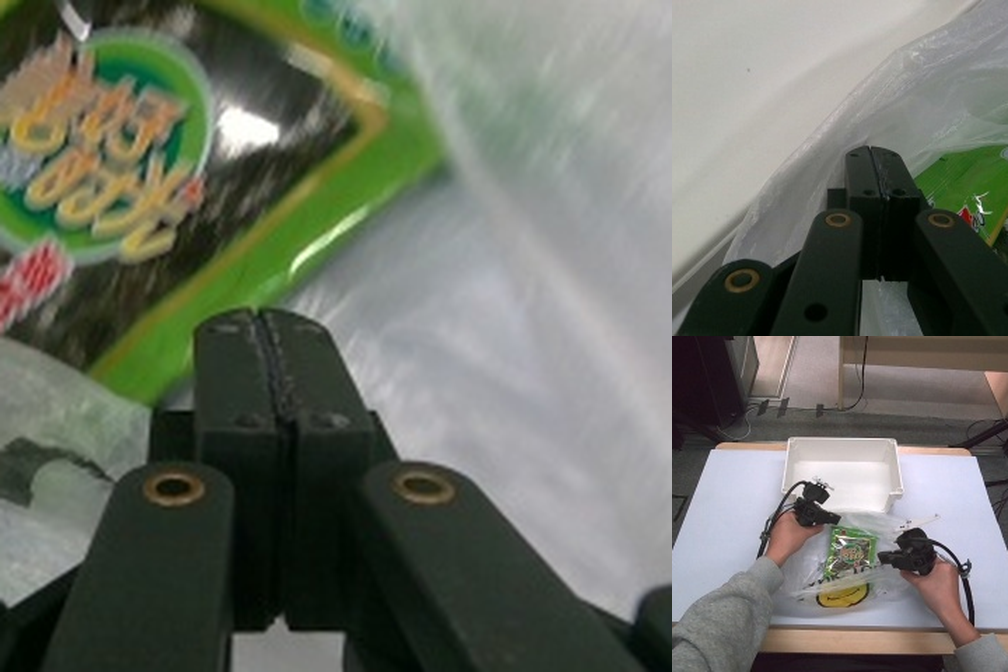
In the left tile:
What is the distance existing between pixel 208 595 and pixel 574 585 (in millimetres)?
76

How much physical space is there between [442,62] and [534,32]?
1.8cm

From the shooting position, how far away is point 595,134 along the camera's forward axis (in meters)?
0.14

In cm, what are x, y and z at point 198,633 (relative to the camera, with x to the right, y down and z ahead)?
(-1.0, 2.2, 5.3)

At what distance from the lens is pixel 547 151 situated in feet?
0.47

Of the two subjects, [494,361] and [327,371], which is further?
[494,361]

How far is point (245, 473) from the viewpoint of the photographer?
3.06 inches

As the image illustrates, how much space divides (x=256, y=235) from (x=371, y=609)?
0.07 metres

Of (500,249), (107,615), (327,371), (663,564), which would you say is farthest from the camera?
(500,249)

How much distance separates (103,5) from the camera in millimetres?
148

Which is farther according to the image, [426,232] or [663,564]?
[426,232]

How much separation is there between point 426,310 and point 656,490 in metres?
0.04

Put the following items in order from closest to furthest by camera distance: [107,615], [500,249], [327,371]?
[107,615], [327,371], [500,249]

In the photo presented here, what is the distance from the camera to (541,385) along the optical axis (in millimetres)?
128

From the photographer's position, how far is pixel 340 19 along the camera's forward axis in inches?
5.39

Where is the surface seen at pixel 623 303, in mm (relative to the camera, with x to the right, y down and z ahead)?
(47, -5, 132)

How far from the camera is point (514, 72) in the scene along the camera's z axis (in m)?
0.15

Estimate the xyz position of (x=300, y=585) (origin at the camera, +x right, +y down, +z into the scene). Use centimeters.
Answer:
(-0.4, 2.7, 8.1)

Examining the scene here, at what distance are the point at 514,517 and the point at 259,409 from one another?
0.06m

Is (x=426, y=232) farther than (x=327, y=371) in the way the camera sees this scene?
Yes

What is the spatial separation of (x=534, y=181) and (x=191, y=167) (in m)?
0.06

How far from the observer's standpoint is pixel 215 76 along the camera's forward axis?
139mm

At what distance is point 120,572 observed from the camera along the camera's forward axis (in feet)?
0.19
